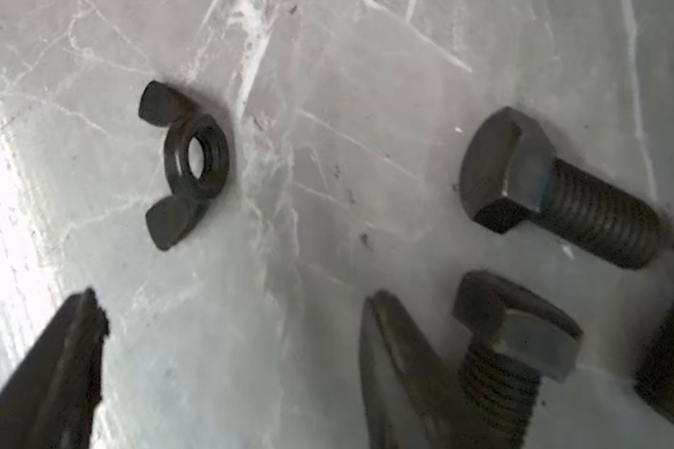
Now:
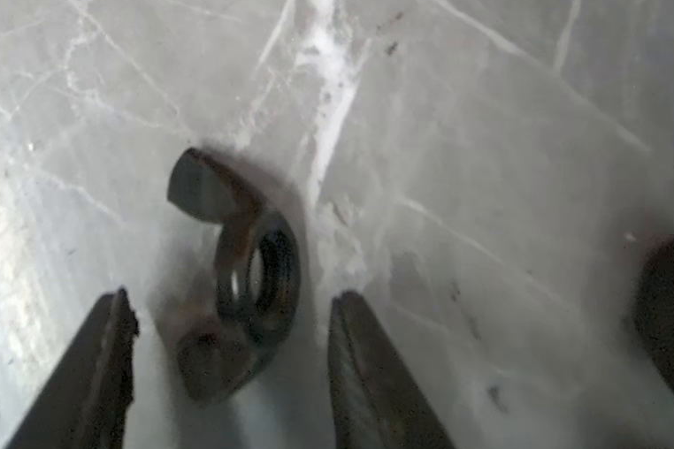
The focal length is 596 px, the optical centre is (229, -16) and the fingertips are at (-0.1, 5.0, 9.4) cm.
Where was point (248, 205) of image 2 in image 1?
[187, 108]
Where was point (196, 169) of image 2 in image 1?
[156, 92]
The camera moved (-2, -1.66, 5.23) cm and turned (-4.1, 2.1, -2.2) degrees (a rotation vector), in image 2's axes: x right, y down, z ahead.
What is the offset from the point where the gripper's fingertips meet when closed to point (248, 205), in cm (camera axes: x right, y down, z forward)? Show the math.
Match in image 1: (187, 108)
Lens distortion: small
With the camera's turn undone = (187, 108) rotated by (4.1, -2.1, 2.2) degrees = (162, 62)
Shift in y = 62 − 205 = -143 px
Pixels from centre = 62 − (-16) = 78 px
Depth = (focal length × move down − pixels from centre × move ahead) ÷ shift = (596 × (-1.66) − 78 × 5.23) ÷ (-143) = (-989.36 − 407.94) ÷ (-143) = -1397.3 ÷ (-143) = 9.8 cm
Right of the camera ≈ 0.3 cm
Down from the camera ≈ 3.4 cm
From the fingertips = (right, down, depth) − fingertips = (0.3, 3.4, 9.8) − (-0.1, 5.0, 9.4) = (0.4, -1.6, 0.4) cm
Between the fingers? maybe
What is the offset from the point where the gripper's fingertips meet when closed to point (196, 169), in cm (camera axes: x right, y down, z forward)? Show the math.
Match in image 1: (156, 92)
Lens distortion: small
With the camera's turn undone = (156, 92) rotated by (4.1, -2.1, 2.2) degrees = (131, 46)
Shift in y = 46 − 169 = -123 px
Pixels from centre = 46 − (-16) = 62 px
Depth = (focal length × move down − pixels from centre × move ahead) ÷ shift = (596 × (-1.66) − 62 × 5.23) ÷ (-123) = (-989.36 − 324.26) ÷ (-123) = -1313.62 ÷ (-123) = 10.7 cm
Right of the camera ≈ -0.6 cm
Down from the camera ≈ 3.1 cm
From the fingertips = (right, down, depth) − fingertips = (-0.6, 3.1, 10.7) − (-0.1, 5.0, 9.4) = (-0.5, -1.9, 1.3) cm
Between the fingers? no
